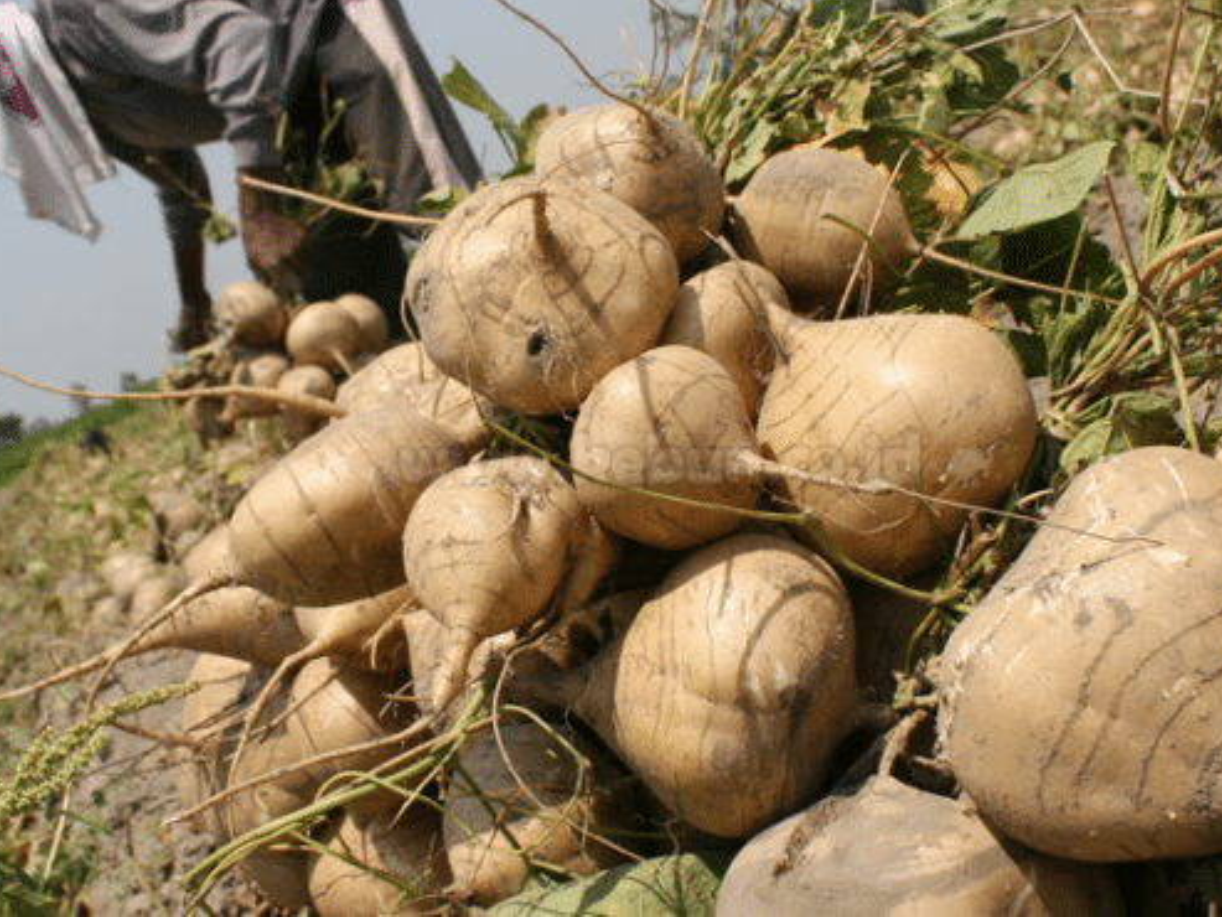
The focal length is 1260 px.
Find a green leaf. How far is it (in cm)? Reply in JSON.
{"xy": [1039, 192], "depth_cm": 53.6}
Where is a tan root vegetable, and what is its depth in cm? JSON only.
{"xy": [1138, 670], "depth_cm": 39.1}
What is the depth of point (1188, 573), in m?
0.40
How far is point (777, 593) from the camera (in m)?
0.47
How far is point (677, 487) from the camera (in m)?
0.48
